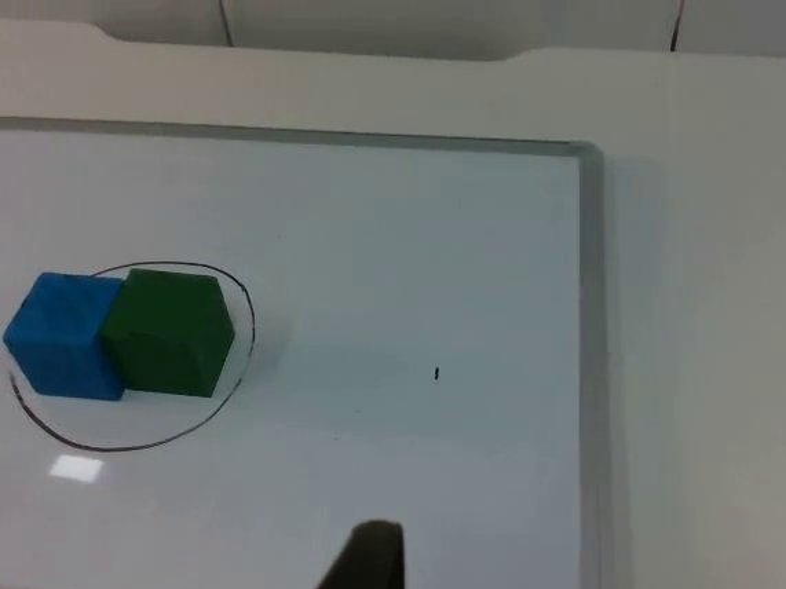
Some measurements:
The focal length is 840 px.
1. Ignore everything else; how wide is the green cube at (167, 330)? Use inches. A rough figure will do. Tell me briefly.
About 3 in, judging by the image.
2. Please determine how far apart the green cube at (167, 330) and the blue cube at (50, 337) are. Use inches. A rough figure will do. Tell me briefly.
roughly 2 in
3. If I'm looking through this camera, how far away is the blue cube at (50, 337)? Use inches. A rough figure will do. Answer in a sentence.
It's about 17 in away.
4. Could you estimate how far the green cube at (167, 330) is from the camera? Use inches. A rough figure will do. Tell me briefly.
Estimated at 17 in.
